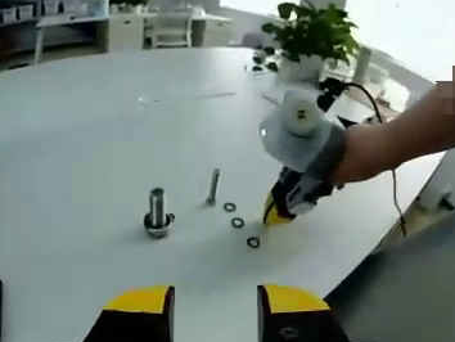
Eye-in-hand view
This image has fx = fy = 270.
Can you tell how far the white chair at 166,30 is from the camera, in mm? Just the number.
3293

